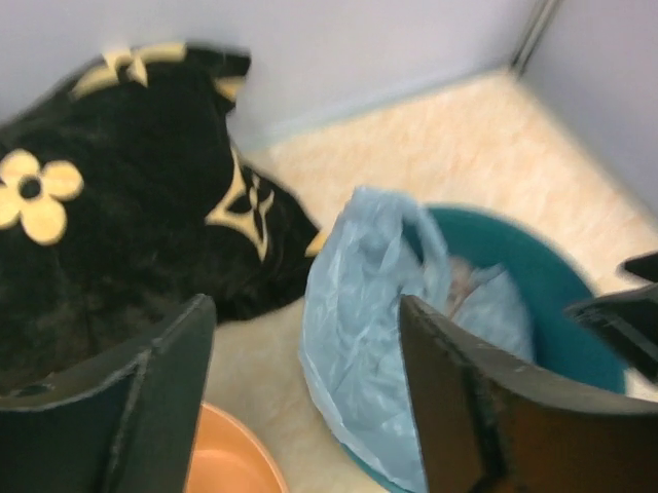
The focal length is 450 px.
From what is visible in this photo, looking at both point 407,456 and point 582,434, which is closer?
point 582,434

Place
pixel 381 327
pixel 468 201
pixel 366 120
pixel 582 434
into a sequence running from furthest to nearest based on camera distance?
pixel 366 120 > pixel 468 201 > pixel 381 327 > pixel 582 434

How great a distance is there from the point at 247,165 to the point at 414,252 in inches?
12.23

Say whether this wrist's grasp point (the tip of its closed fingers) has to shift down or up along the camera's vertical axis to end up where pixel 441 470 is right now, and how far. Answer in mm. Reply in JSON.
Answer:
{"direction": "down", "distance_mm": 33}

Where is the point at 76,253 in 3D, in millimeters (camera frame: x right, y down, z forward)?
(-267, 7, 454)

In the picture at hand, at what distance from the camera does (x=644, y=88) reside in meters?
0.75

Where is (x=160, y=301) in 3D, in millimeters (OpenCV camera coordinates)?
(-213, 70, 551)

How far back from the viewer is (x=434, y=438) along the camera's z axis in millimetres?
109

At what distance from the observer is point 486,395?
0.08 metres

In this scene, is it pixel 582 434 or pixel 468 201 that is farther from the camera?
pixel 468 201

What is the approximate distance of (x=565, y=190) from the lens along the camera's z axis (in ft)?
2.52

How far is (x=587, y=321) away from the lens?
325 mm

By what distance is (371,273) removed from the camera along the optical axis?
1.215 ft

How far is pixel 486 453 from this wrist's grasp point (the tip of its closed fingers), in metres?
0.08

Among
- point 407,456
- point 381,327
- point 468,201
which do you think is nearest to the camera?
point 407,456

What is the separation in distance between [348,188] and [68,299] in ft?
1.48

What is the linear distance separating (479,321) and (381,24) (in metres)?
0.53

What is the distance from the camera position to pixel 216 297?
60.3cm

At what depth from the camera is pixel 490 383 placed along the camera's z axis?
78 mm

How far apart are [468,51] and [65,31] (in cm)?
70.6

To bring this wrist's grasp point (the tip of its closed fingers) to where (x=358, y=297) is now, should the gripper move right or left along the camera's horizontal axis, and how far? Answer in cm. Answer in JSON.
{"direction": "right", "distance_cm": 3.1}

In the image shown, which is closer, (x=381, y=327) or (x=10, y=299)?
(x=381, y=327)

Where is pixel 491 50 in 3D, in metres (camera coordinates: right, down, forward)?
(0.328, -0.396, 0.912)

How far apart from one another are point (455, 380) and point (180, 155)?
1.621ft

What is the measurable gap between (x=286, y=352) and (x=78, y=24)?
1.630 ft

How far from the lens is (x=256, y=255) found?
0.59m

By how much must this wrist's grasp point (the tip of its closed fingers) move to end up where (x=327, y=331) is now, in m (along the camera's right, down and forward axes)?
(0.007, 0.040, 0.163)
